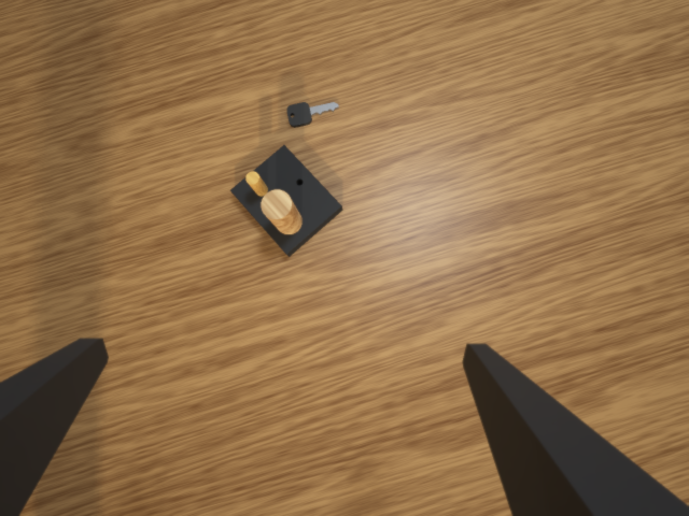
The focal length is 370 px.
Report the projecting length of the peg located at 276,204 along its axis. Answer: around 4 centimetres
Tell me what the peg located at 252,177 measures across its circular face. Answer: around 1 centimetre
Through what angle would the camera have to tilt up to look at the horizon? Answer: around 80°
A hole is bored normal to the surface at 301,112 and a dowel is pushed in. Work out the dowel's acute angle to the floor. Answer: around 90°
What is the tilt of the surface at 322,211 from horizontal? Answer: around 0°
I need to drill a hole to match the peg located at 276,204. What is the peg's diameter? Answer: around 2 centimetres
